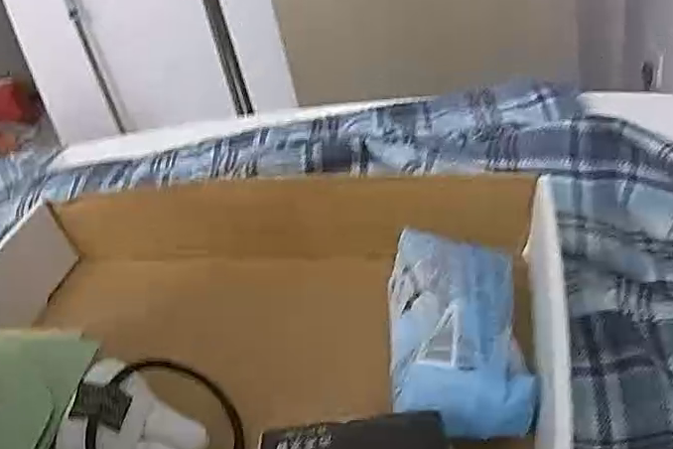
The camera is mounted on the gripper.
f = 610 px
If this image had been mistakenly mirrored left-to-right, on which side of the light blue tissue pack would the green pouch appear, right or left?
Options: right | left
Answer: right
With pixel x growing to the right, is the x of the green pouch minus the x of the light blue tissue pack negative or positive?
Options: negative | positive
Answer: negative
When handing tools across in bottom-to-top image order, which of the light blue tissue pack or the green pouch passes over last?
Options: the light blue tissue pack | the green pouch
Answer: the light blue tissue pack
